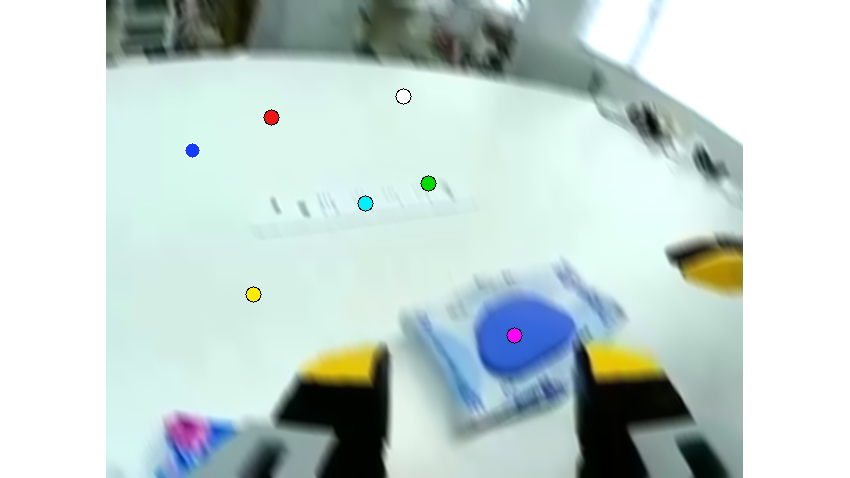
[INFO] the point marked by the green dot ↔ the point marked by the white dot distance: 32.5 centimetres.
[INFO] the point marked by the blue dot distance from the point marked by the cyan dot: 25.9 centimetres.
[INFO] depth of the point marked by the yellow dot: 27.9 centimetres.
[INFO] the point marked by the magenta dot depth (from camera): 29.7 centimetres.
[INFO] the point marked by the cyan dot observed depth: 41.0 centimetres.
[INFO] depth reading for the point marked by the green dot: 47.4 centimetres.
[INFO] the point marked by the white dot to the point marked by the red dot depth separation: 20.3 centimetres.
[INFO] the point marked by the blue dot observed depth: 38.5 centimetres.
